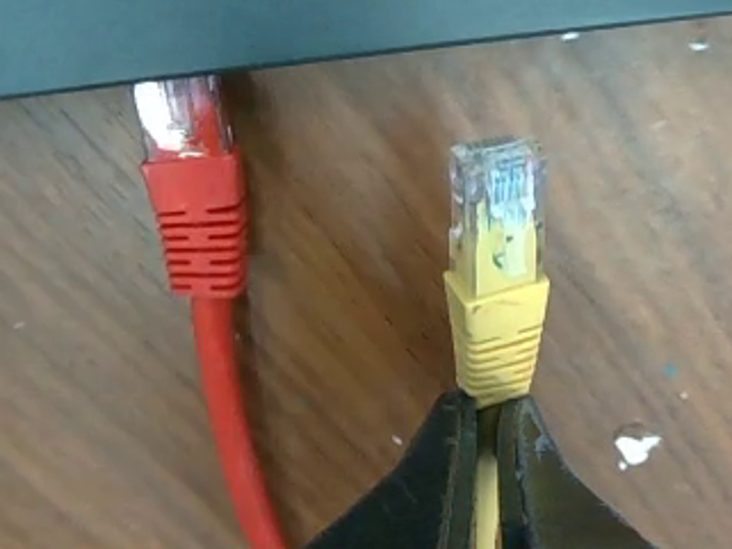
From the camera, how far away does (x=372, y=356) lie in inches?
6.34

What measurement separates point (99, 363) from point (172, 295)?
0.018 meters

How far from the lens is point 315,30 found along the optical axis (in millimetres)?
119

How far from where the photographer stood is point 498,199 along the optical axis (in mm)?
121

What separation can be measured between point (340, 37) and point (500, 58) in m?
0.036

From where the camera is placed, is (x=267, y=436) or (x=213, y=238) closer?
(x=213, y=238)

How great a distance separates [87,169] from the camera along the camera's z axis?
14.9 cm

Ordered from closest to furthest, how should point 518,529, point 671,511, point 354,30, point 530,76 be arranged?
point 518,529
point 354,30
point 530,76
point 671,511

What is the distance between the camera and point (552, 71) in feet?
0.481

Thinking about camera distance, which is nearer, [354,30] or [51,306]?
[354,30]

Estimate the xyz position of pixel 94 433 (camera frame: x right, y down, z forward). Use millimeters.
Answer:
(-47, 28, 164)

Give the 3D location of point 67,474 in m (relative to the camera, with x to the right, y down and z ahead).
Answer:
(-0.052, 0.036, 0.166)

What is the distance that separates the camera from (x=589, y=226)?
0.509 feet

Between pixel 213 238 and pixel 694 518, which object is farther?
pixel 694 518

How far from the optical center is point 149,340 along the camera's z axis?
15.9 cm

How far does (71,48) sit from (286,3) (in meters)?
0.027

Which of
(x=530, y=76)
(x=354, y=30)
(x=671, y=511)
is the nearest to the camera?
(x=354, y=30)

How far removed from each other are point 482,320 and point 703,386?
0.064m

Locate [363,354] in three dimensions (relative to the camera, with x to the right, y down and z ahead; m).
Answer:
(0.000, 0.014, 0.161)

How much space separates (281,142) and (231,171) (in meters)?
0.018

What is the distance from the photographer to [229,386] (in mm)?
152

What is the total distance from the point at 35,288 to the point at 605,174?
97 millimetres

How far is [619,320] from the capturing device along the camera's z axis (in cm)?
16.1
